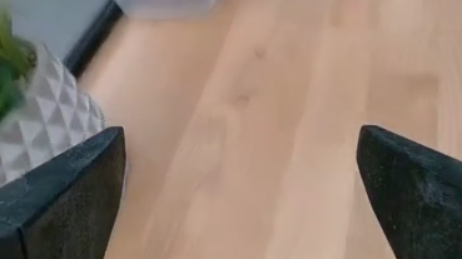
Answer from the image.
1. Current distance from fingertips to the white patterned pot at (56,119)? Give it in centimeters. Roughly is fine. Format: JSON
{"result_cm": 18}
